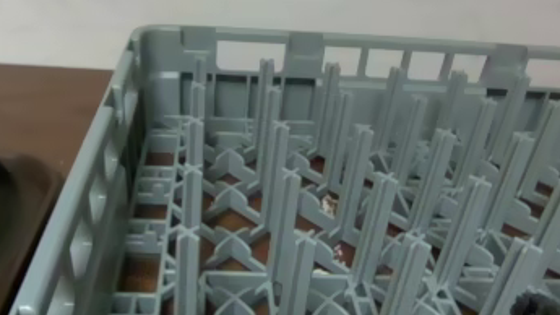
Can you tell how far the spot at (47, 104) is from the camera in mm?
513
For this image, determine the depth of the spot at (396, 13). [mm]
586
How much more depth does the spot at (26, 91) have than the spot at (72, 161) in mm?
99
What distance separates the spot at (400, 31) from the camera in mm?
597
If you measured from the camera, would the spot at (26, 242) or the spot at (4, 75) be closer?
spot at (26, 242)
